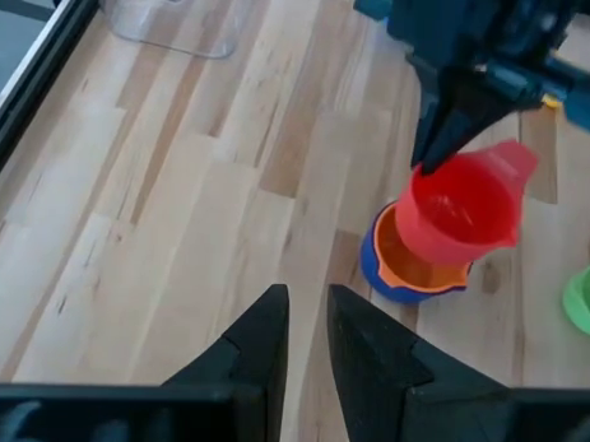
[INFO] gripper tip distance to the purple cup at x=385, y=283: 237 millimeters
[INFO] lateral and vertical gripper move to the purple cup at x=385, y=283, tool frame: right: 78 millimeters, down: 96 millimeters
